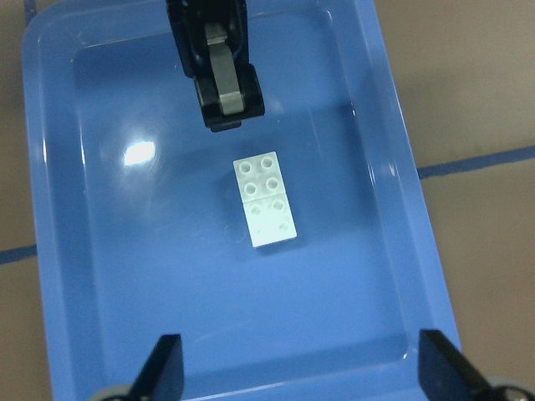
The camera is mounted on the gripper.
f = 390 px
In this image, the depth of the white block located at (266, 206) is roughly 0.273 metres.
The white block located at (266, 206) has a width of 0.031 metres.
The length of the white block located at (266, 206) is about 0.063 metres.
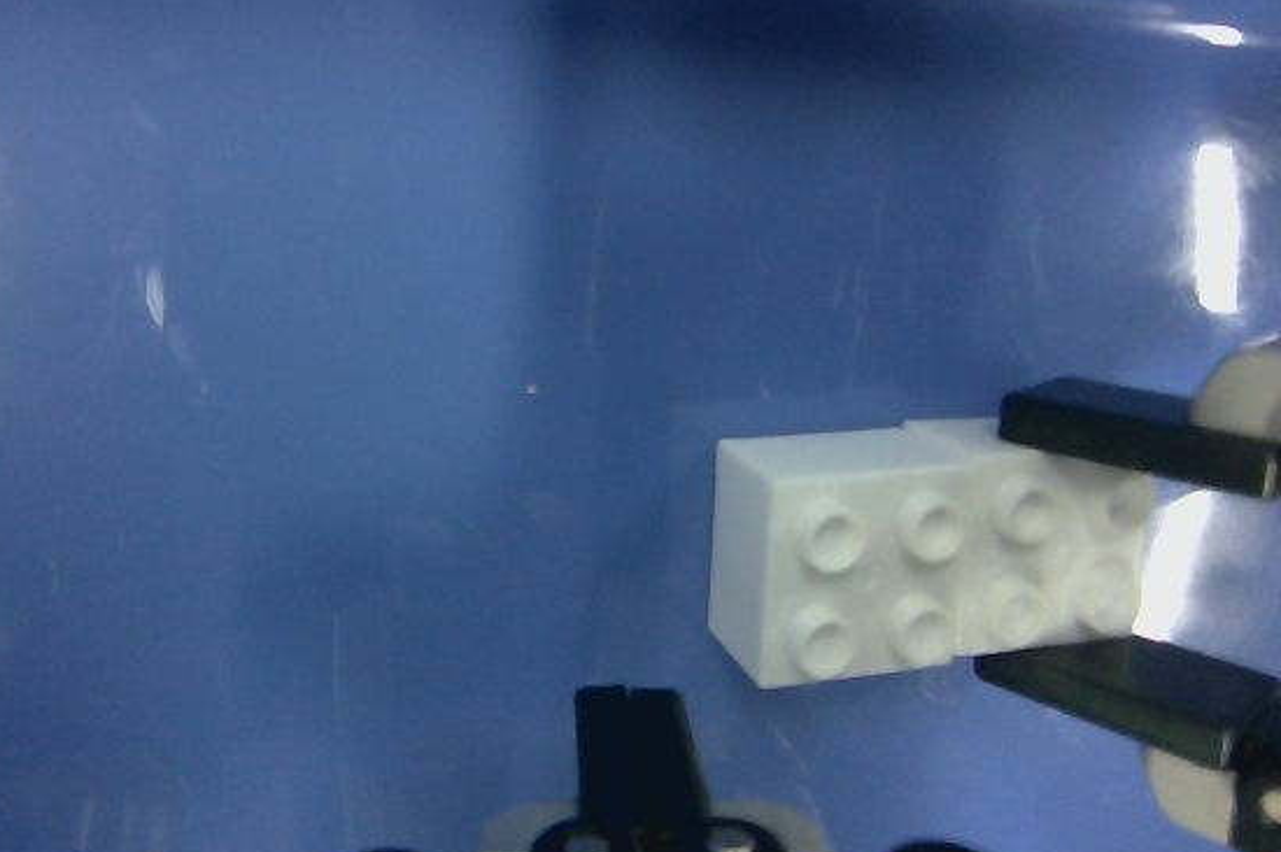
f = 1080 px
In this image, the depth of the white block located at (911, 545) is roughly 0.151 metres.
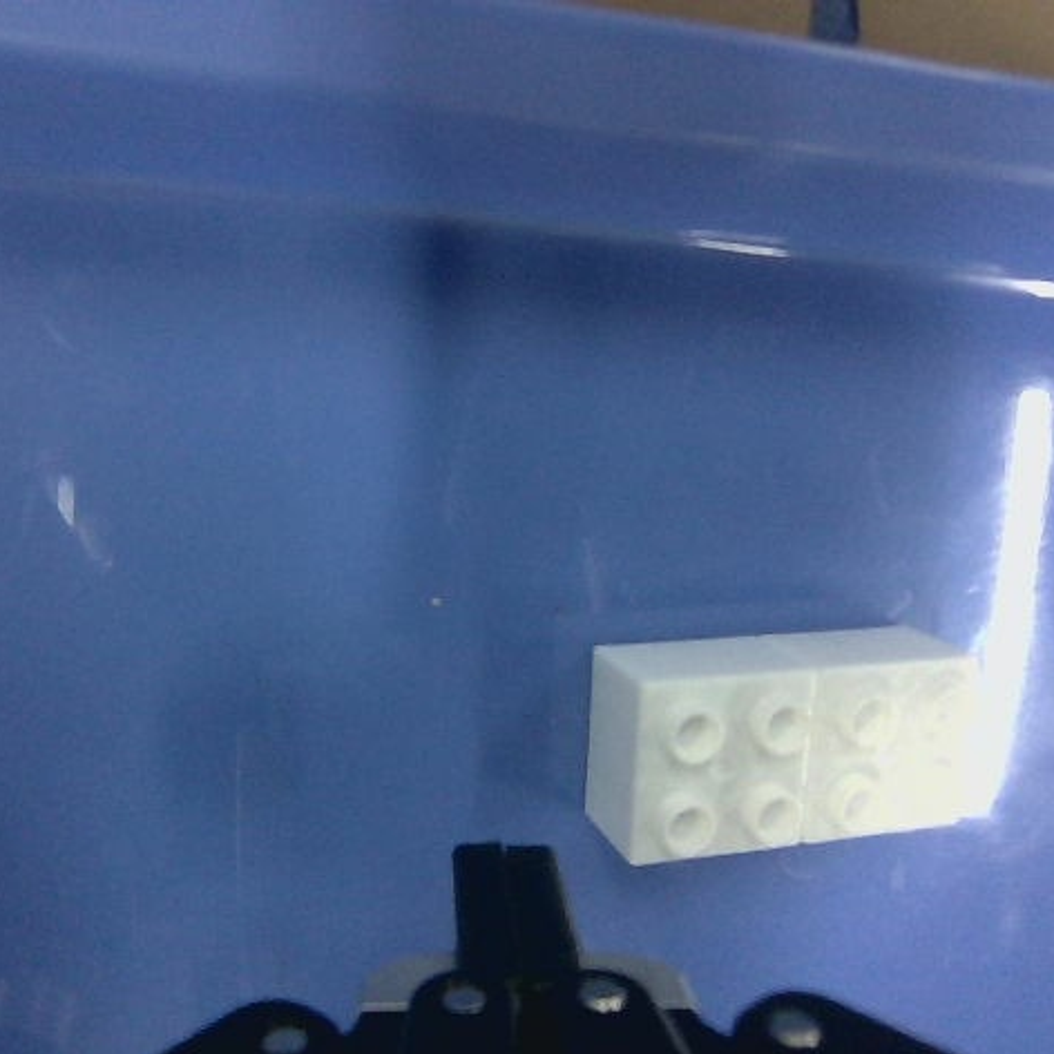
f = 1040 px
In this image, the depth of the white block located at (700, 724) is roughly 0.166 metres.
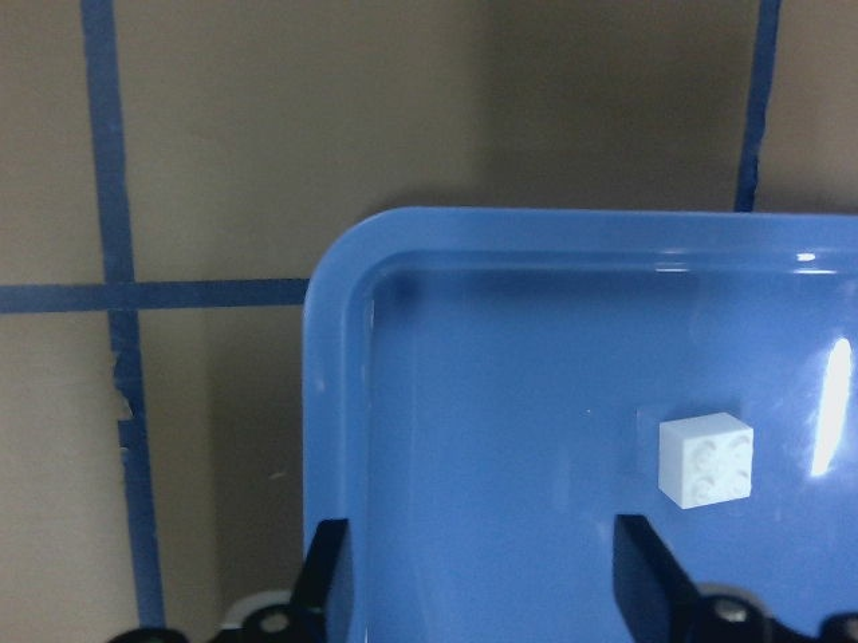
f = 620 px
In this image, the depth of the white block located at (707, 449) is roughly 0.254 metres.
